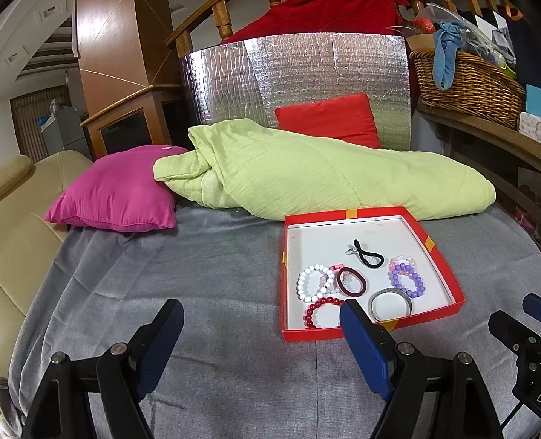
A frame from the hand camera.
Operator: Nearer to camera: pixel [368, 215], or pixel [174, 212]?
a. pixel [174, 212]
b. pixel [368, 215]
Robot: b
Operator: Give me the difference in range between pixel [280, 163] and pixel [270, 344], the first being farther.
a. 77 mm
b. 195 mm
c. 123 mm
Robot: b
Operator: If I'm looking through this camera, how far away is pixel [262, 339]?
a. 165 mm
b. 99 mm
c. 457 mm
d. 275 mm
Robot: d
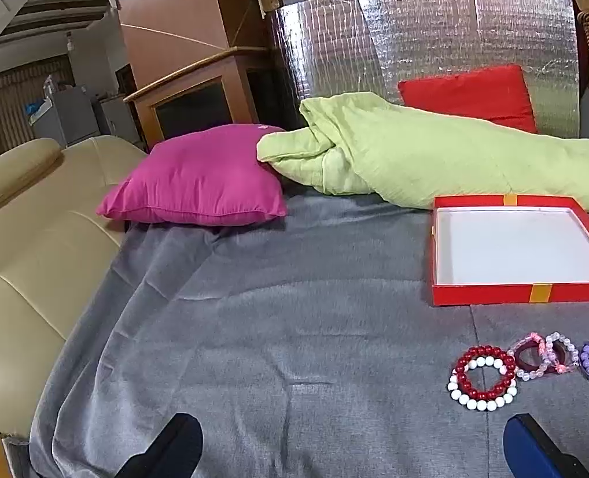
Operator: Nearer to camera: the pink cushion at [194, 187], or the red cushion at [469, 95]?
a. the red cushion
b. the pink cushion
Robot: b
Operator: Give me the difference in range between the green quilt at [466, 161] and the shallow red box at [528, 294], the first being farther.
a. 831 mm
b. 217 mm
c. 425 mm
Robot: b
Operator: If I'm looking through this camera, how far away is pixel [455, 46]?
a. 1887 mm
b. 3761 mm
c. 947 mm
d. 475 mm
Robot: c
